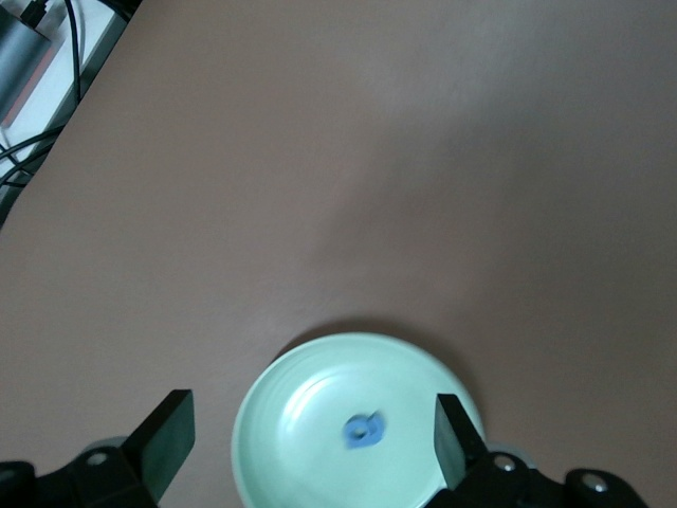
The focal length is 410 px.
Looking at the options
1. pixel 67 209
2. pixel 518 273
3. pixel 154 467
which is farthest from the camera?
pixel 67 209

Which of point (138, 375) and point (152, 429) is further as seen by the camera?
point (138, 375)

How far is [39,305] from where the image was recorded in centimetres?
36.7

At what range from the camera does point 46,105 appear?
358 millimetres

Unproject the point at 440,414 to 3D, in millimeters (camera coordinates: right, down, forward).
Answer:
(34, 54, 141)

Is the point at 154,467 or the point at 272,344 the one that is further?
the point at 272,344

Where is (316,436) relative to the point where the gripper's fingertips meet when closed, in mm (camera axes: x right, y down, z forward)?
(-11, 90, 185)

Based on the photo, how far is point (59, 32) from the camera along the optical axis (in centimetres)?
35.2

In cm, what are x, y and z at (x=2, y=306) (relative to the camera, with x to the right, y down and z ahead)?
(-30.9, 4.4, 37.0)

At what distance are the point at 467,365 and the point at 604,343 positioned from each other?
0.112 metres

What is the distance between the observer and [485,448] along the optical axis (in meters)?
0.116

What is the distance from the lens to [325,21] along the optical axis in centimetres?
33.2

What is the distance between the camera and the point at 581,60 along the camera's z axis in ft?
1.048

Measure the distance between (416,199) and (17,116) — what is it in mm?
357

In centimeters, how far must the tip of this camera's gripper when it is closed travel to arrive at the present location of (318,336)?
18.4

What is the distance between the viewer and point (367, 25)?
330 mm

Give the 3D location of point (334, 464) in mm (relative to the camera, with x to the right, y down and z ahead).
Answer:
(-6, 176, 349)

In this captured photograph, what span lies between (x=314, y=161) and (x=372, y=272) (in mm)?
104

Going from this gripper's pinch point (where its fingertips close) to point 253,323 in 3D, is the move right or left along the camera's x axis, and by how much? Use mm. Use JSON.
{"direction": "left", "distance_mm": 65}

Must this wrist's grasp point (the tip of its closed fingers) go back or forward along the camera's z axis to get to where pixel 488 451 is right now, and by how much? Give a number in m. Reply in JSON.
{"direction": "back", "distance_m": 0.051}

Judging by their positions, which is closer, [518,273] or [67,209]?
[518,273]

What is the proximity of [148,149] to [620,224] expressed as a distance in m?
0.395

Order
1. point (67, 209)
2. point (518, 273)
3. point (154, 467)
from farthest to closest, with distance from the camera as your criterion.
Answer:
point (67, 209)
point (518, 273)
point (154, 467)

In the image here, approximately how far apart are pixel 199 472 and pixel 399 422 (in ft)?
0.607

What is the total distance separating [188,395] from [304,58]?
0.285 metres

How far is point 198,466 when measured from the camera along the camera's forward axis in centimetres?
36.4

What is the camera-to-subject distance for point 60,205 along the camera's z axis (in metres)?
0.360
